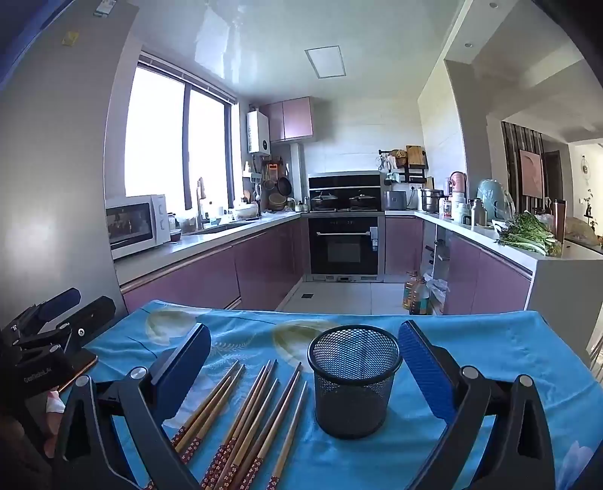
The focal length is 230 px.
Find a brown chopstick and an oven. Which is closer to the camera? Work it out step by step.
Brown chopstick: at (260, 439), depth ≈ 19.6 cm
Oven: at (346, 242), depth ≈ 259.3 cm
Compare the depths: 19.6 < 259.3
Closer to the camera: brown chopstick
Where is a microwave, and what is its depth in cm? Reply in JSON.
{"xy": [136, 220], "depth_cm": 84.3}
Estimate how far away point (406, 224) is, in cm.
234.3
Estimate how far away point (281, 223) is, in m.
2.14
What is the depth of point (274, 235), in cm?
198.8
